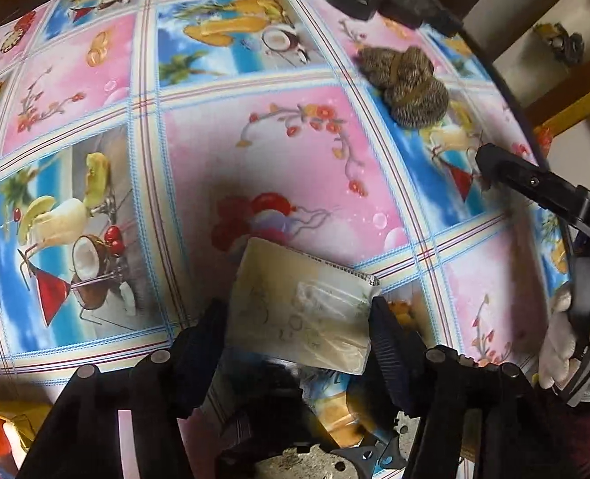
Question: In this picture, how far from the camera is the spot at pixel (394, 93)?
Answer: 17.2 centimetres

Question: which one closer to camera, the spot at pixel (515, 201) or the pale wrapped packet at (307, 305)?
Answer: the pale wrapped packet at (307, 305)

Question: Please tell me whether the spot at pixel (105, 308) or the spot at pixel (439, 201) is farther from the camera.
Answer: the spot at pixel (439, 201)

